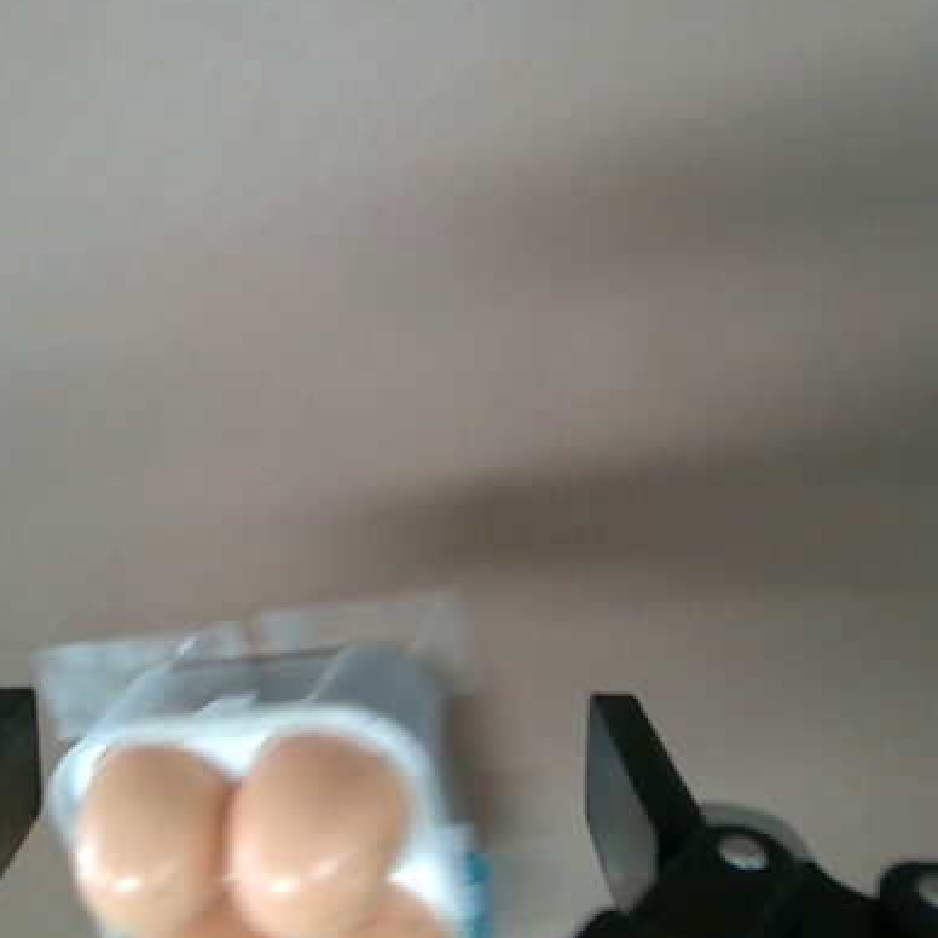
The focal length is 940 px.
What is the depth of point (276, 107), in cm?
21.7
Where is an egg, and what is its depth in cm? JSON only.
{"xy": [153, 806], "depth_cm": 21.5}
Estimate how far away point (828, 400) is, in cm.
21.0
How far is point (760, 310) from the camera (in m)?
0.207
